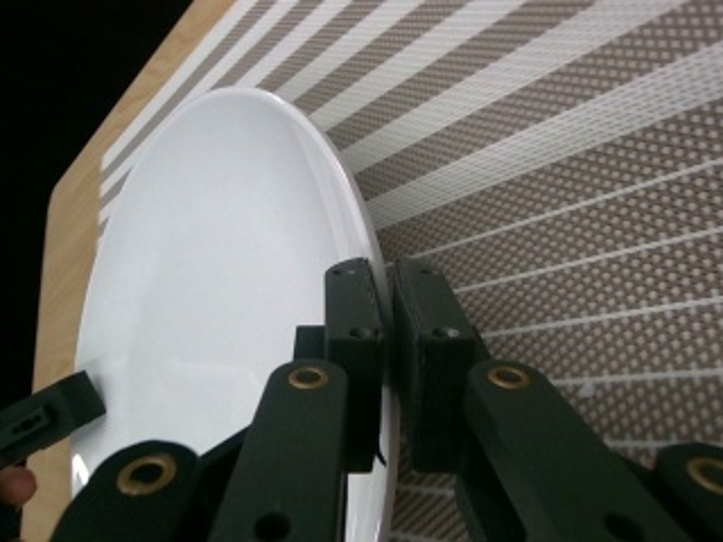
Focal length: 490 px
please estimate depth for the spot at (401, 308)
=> I'd estimate 89 millimeters.
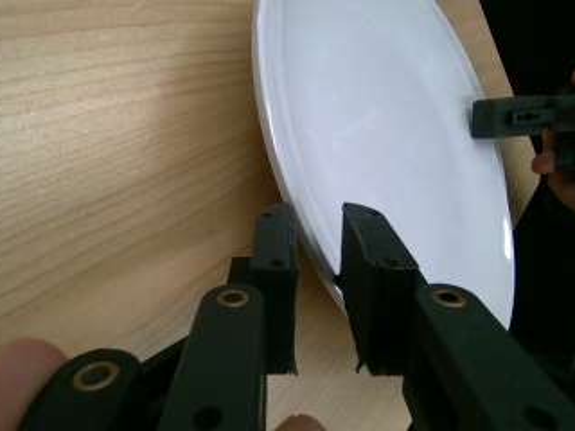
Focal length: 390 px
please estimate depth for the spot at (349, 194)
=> I'd estimate 168 millimeters.
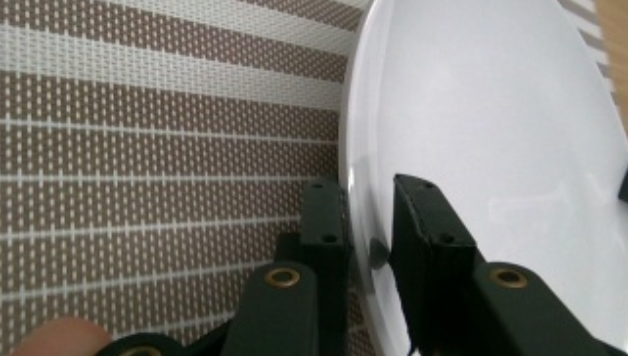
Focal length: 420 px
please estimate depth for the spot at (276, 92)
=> I'd estimate 140 millimeters.
